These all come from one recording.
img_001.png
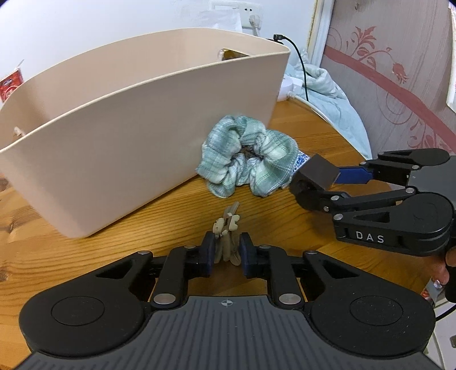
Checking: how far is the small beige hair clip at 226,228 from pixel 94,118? roughly 11.8 cm
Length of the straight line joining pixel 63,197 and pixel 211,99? roughly 12.6 cm
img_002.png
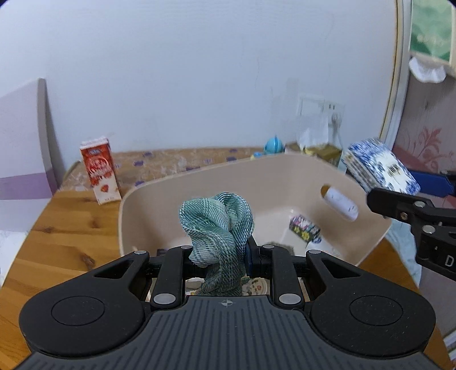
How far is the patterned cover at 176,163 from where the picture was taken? roughly 54.0 cm
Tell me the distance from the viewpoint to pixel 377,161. roughly 13.4 cm
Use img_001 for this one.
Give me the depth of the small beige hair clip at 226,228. roughly 15.9 cm
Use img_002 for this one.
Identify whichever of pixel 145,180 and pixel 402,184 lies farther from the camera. pixel 145,180
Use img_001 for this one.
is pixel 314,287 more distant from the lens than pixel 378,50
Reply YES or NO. NO
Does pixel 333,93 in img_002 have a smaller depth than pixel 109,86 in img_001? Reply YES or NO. NO
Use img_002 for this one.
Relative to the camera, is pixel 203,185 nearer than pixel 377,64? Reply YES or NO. YES
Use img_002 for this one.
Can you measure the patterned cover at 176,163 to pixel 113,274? roughly 47.9 cm
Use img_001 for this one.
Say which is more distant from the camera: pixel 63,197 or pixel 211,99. pixel 211,99
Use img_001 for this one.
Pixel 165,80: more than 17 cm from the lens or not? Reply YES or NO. NO
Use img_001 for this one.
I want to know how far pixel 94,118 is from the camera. roughly 9.3 cm
